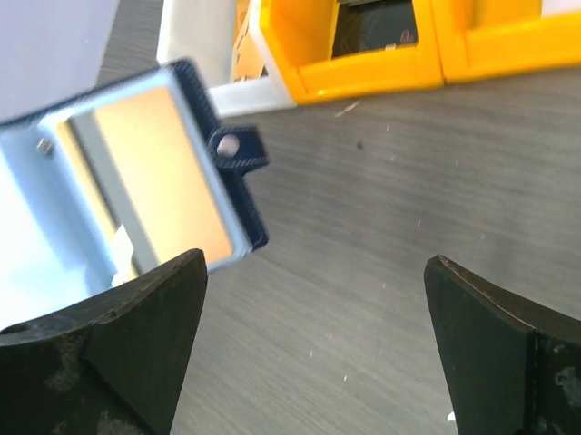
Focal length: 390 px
What's the depth of the spot at pixel (52, 337) in this frame?
72 millimeters.
How far back from the lens is the spot at pixel (76, 265)?
194 millimeters.
what is distance between the spot at pixel (52, 337) and the spot at pixel (155, 342)
39 millimeters.
How far are the spot at pixel (76, 265) and the spot at pixel (223, 258) from each other?
68 millimeters.
How far off is the spot at pixel (44, 169) from whoever took this picture?
183 millimeters.
Which is the more faraway one, the spot at pixel (190, 111) or the spot at pixel (155, 342)?
The spot at pixel (190, 111).
What is the depth value of the spot at pixel (162, 20)?
355 millimeters.
